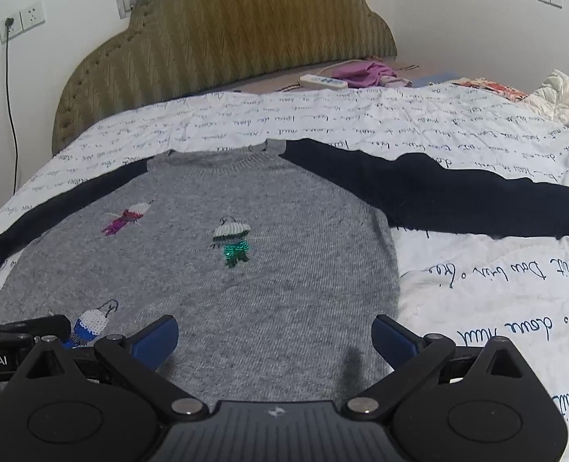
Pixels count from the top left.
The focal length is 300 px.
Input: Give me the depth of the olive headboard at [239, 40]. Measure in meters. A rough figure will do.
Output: 1.06 m
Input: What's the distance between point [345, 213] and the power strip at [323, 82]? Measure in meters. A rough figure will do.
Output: 0.79 m
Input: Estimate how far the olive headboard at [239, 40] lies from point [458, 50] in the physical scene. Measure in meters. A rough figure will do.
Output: 1.43 m
